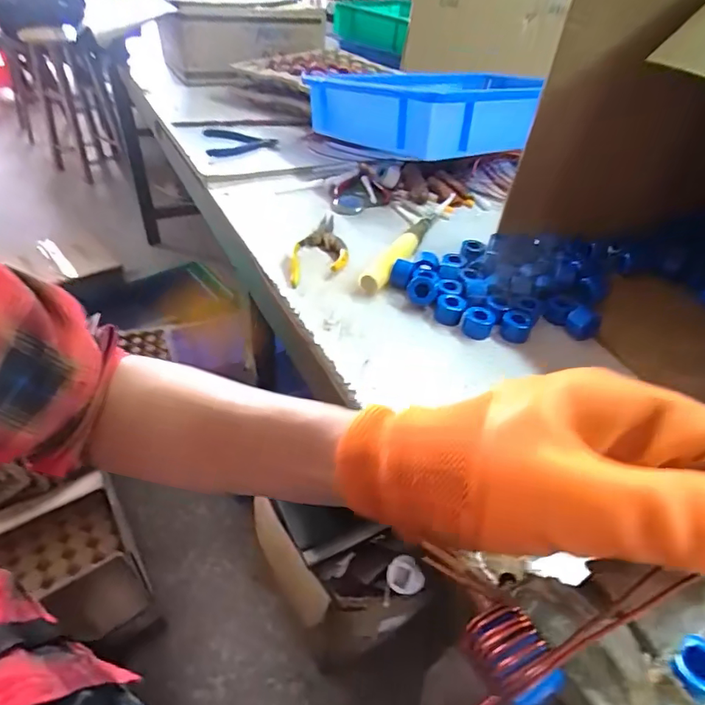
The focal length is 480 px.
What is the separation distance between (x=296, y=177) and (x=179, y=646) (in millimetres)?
842

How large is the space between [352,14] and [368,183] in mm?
1376

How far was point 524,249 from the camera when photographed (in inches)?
21.31

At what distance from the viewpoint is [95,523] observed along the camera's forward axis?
90.3cm

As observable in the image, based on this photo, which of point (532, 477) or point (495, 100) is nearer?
point (532, 477)

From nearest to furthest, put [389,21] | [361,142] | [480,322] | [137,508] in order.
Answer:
[480,322], [361,142], [137,508], [389,21]

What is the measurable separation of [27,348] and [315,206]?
0.45 m

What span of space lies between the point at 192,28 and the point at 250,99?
0.32m

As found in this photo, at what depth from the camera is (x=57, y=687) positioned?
1.030 ft

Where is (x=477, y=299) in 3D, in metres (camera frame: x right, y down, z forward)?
(0.121, -0.051, 0.463)

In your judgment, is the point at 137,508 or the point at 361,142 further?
the point at 137,508

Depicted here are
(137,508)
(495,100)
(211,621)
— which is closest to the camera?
(495,100)

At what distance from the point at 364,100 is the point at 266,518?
0.66 metres

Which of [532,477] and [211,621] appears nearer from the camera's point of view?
[532,477]

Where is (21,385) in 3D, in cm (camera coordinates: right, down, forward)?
(-18.1, 1.8, 26.1)

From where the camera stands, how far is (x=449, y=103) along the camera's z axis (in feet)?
2.02

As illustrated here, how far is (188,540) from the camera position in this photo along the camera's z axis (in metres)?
1.02

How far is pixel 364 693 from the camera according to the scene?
2.594 ft

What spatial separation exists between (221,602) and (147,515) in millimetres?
268

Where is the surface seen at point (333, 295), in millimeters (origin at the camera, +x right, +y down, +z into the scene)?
(-18, -56, 474)

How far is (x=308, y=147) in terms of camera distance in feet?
2.56

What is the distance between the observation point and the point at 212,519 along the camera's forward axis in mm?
1047

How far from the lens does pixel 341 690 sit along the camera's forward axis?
801mm
